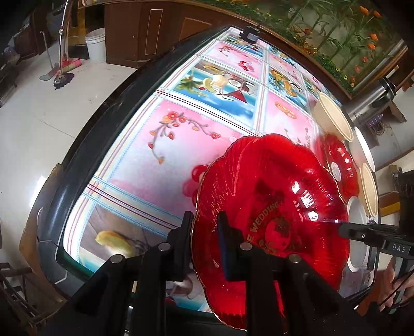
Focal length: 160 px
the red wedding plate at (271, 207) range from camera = 0.171 meters
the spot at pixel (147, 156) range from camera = 0.154 meters
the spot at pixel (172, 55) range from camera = 0.231 meters
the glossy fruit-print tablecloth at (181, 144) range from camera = 0.171 meters
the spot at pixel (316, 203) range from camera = 0.175 meters
